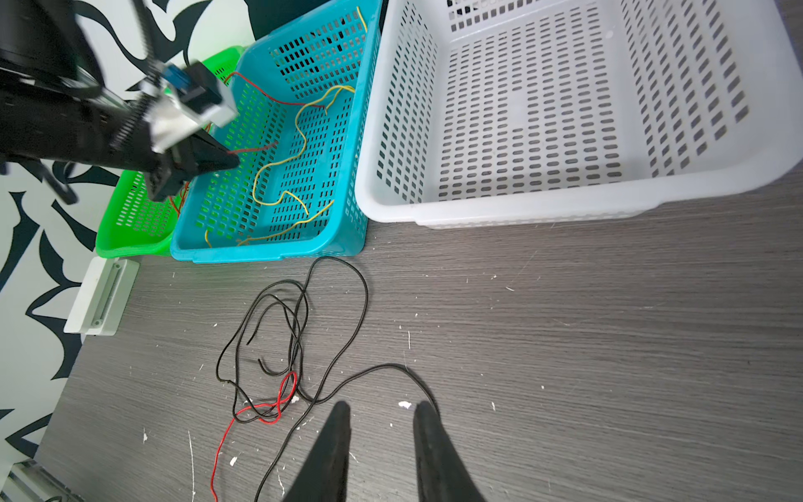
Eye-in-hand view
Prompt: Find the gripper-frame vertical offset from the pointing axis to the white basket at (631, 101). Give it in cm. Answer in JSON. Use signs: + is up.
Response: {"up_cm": 8.9}

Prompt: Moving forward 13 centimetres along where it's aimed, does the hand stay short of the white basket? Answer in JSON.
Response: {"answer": true}

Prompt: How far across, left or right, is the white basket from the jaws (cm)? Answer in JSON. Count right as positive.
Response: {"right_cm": 22.5}

